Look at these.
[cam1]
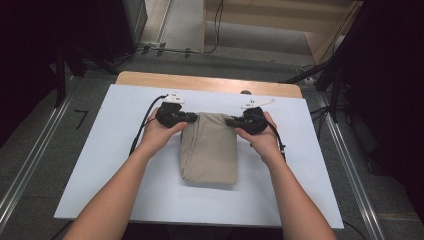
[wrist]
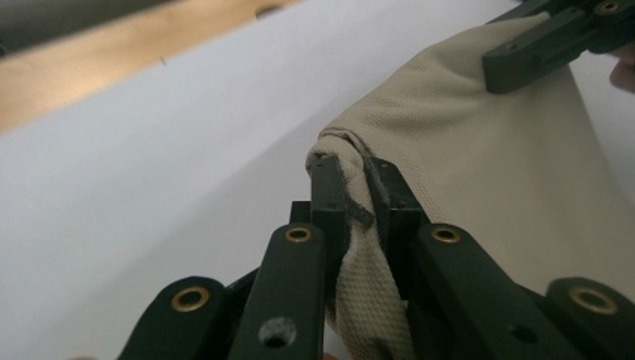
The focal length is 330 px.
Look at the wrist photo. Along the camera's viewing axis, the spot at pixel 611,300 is 0.054 m out.
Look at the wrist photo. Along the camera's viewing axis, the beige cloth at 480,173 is 0.135 m out.
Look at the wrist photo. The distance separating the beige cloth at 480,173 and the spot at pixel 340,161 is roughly 0.069 m.
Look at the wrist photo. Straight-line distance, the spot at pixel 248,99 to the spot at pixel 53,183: 0.125 m.
